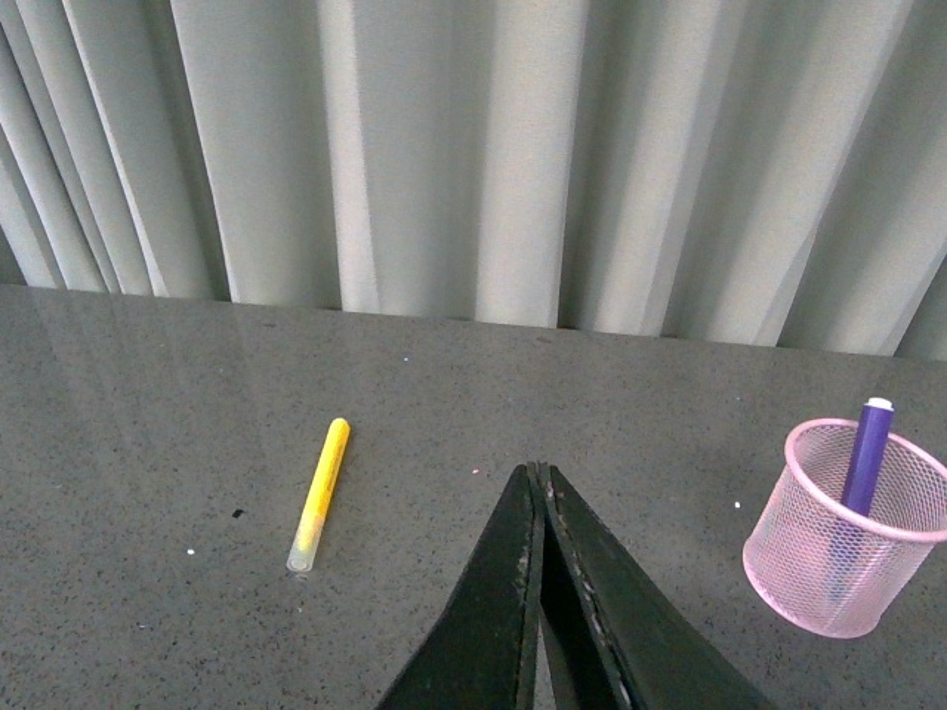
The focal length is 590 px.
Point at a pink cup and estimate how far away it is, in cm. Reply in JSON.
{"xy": [847, 530], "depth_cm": 29.9}
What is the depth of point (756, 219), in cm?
56.7
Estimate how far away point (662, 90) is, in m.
0.49
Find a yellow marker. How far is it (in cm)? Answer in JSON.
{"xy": [321, 490], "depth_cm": 40.4}
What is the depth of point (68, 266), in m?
0.63
